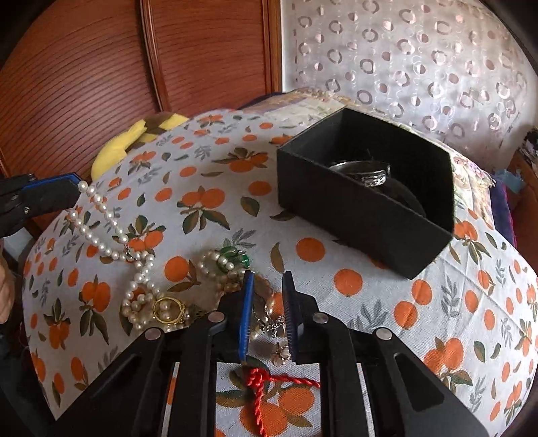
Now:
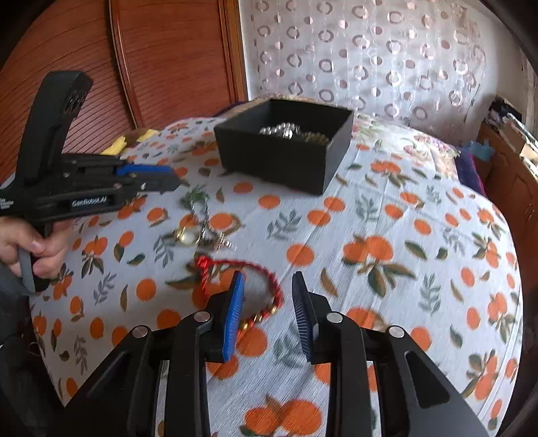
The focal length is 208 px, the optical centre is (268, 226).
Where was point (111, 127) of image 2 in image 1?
[132, 107]
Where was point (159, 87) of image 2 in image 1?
[189, 68]
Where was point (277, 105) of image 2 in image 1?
[349, 119]
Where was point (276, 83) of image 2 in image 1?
[313, 77]
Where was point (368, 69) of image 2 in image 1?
[410, 76]
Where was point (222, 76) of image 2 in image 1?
[260, 62]
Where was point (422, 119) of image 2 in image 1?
[459, 137]
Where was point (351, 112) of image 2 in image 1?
[448, 156]
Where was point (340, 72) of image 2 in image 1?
[381, 75]
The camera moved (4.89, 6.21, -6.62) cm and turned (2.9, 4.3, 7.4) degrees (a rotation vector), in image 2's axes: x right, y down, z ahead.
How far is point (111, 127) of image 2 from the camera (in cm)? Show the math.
Match in image 1: (132, 107)
Lens distortion: too large to triangulate
Depth by eye ≈ 62.3 cm
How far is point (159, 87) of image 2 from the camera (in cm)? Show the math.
Match in image 1: (189, 68)
Lens distortion: too large to triangulate
Depth by eye ≈ 71.3 cm
